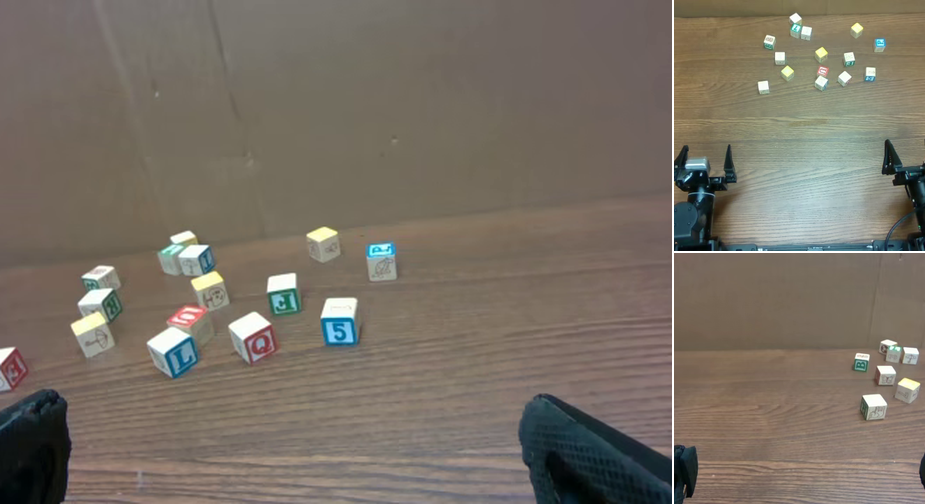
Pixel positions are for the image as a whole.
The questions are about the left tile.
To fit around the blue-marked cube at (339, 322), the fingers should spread three centimetres.
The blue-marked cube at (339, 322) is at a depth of thirty-nine centimetres.
